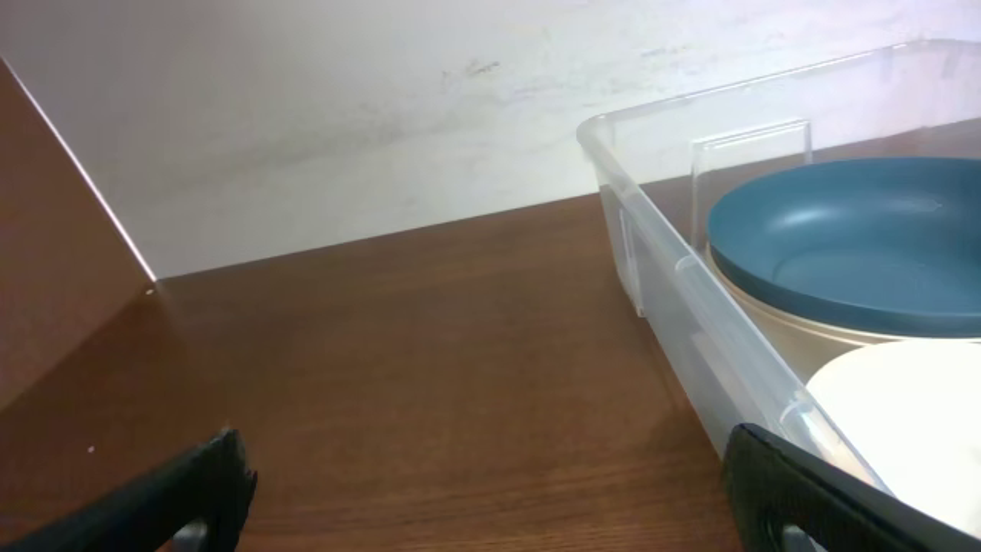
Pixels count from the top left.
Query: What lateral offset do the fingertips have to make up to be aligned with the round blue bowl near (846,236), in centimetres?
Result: Right: 25.9 cm.
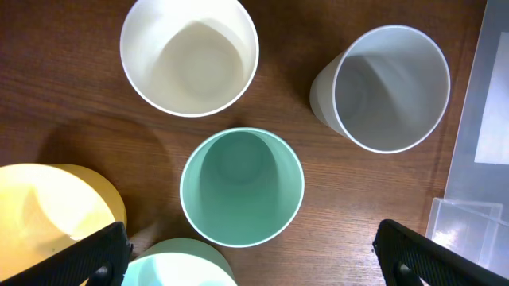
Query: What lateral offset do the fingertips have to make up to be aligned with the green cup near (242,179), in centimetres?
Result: Left: 1.1 cm.
